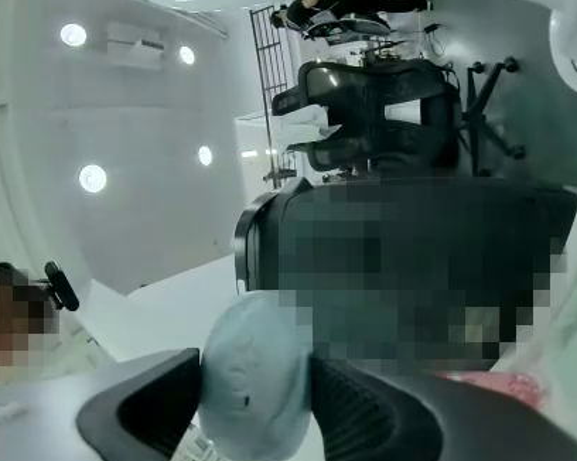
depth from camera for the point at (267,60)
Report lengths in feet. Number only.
15.5
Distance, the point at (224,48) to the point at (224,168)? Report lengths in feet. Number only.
11.6
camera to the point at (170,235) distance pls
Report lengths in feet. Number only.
14.5
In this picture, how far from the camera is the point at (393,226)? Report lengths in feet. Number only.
1.2
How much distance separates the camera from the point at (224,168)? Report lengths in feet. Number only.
19.3
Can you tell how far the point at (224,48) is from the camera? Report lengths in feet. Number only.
15.9
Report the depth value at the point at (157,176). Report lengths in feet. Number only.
13.3
